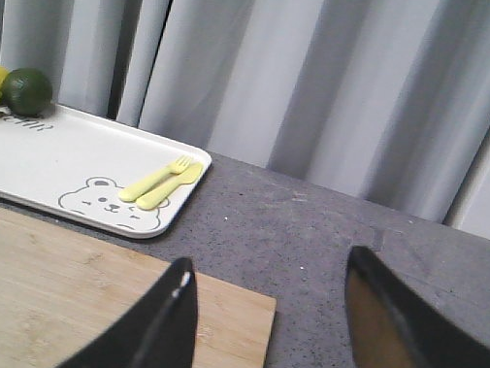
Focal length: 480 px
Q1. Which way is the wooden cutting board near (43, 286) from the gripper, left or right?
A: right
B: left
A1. B

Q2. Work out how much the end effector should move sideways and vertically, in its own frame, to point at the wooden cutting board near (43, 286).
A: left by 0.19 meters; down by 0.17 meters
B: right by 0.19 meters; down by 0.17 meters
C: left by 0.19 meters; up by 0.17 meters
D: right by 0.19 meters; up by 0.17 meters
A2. A

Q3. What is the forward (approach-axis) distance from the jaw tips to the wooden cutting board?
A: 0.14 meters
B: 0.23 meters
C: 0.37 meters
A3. B

